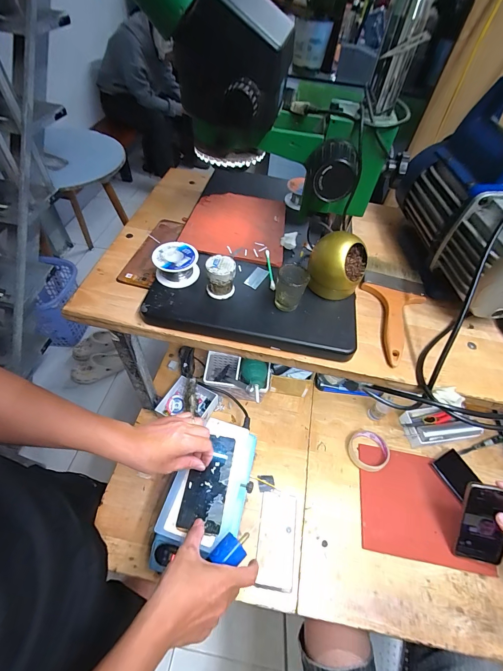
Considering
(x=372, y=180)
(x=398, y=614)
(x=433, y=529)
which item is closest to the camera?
(x=372, y=180)

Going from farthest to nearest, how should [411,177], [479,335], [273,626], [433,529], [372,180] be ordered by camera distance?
[273,626]
[433,529]
[411,177]
[479,335]
[372,180]

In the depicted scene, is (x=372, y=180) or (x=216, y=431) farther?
(x=216, y=431)

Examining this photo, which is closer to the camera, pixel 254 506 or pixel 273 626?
pixel 254 506

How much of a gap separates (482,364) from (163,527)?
503 millimetres

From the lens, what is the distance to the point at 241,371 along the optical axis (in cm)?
72.7

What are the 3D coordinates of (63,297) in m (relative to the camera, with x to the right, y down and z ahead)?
(-0.890, -0.180, 1.445)

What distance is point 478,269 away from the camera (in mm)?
328

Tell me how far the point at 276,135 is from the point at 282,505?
63.4 centimetres

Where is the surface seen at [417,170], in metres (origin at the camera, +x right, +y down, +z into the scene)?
(0.253, -0.253, 0.466)

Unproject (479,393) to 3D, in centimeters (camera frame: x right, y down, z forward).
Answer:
(25.9, 6.5, 34.6)

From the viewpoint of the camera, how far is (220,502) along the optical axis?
1.628ft

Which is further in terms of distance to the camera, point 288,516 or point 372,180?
point 288,516

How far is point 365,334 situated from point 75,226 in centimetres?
202.4

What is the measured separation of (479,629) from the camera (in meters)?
0.52

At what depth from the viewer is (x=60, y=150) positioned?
1345mm

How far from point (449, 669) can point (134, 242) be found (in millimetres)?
983

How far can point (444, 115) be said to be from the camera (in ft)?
1.86

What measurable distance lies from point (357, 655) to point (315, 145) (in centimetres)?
80.4

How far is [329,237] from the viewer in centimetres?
36.6

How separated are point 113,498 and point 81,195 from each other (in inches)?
81.55

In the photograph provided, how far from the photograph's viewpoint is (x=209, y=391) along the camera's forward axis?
0.72 m

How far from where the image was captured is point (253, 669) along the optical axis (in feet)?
3.16
